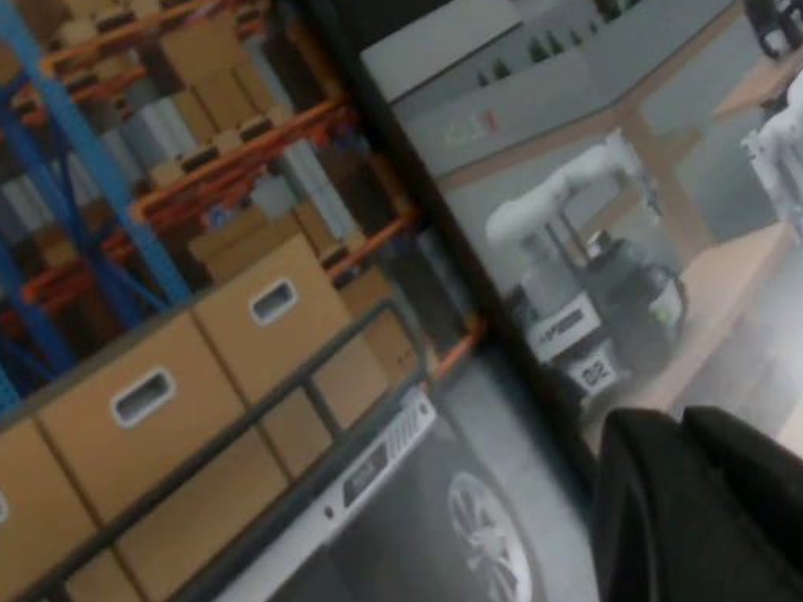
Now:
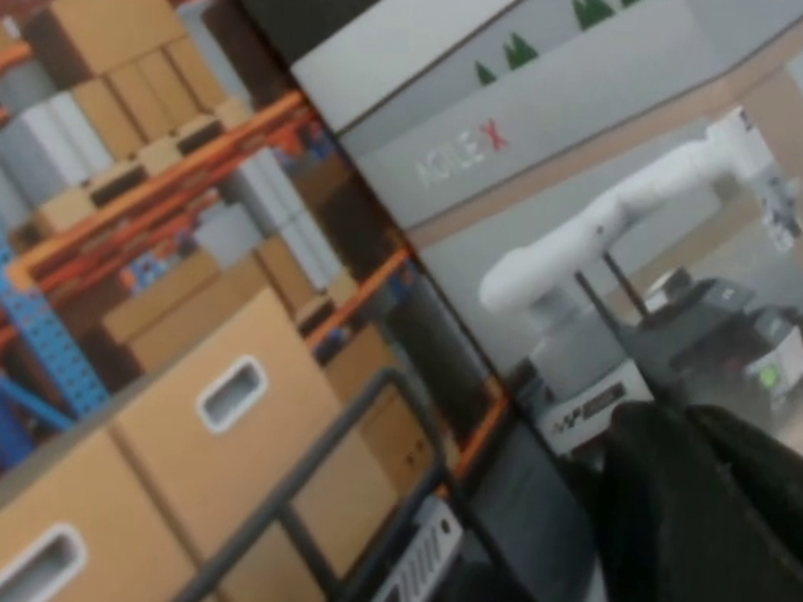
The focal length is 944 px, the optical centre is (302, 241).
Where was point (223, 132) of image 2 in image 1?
[272, 127]
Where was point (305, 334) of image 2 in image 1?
[326, 268]
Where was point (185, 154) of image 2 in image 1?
[245, 141]
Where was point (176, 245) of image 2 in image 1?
[237, 201]
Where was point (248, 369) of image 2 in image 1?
[284, 286]
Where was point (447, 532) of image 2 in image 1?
[424, 413]
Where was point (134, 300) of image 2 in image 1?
[208, 234]
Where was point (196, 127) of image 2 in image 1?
[253, 123]
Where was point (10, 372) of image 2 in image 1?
[130, 271]
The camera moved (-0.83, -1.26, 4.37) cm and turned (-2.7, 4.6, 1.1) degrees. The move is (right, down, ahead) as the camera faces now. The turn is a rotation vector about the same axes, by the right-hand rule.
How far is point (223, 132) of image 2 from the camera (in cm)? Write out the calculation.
Same point in image 1: (272, 127)
Lens distortion: small
Without the rotation = (272, 127) rotated by (2.7, -4.6, -1.1) degrees = (193, 82)
Disparity in y = 82 - 132 = -50 px
Pixels from centre = 82 - 241 = -159 px
Depth = (focal length * move down - pixels from centre * move ahead) / disparity = (944 * (-1.26) - (-159) * 4.37) / (-50) = (-1189.44 - (-694.83)) / (-50) = -494.61 / (-50) = 9.9 cm
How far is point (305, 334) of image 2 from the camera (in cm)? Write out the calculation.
Same point in image 1: (326, 268)
Lens distortion: small
Without the rotation = (326, 268) rotated by (2.7, -4.6, -1.1) degrees = (250, 224)
Disparity in y = 224 - 334 = -110 px
Pixels from centre = 224 - 241 = -17 px
Depth = (focal length * move down - pixels from centre * move ahead) / disparity = (944 * (-1.26) - (-17) * 4.37) / (-110) = (-1189.44 - (-74.29)) / (-110) = -1115.15 / (-110) = 10.1 cm
